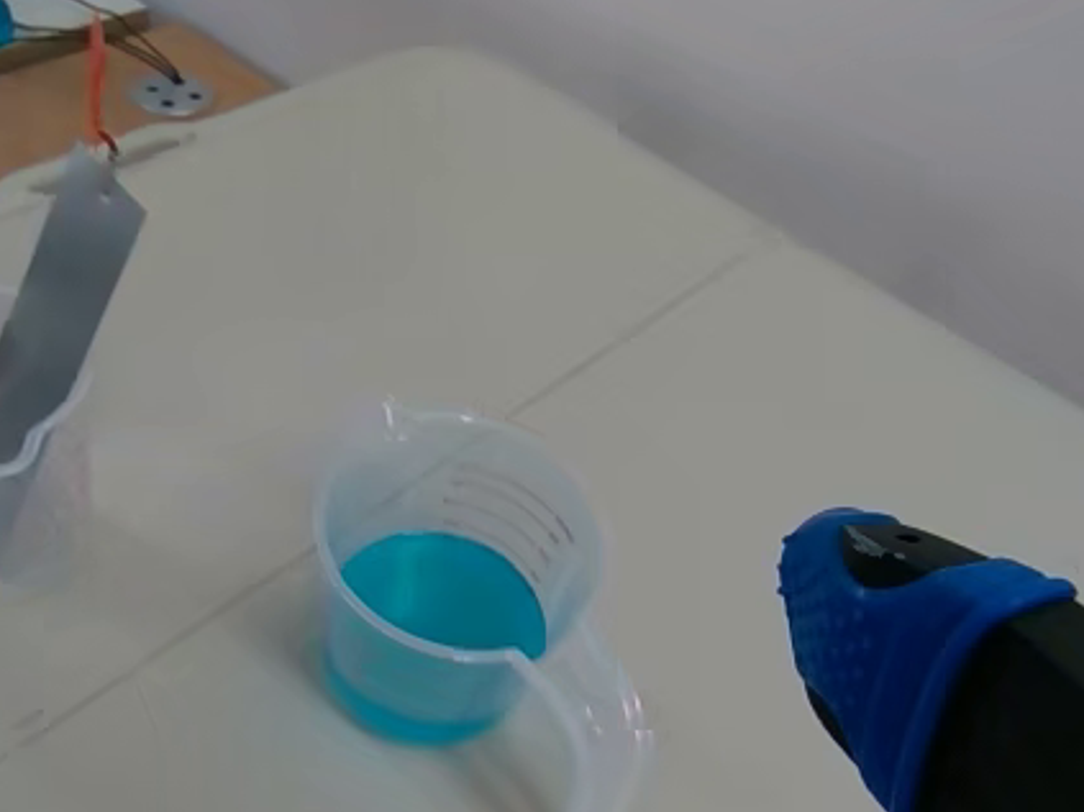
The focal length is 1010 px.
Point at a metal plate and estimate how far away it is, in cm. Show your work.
Location: (178, 101)
Edge pixels: (129, 96), (213, 96)
Size in pixels = 213 - 129 = 84 px
Actual size ≈ 8.0 cm
Depth = focal length · actual size / size in pixels = 1010 · 8.0 / 84 = 96.2 cm
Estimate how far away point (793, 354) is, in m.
0.516
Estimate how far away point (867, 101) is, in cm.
64.6
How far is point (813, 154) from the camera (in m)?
0.689
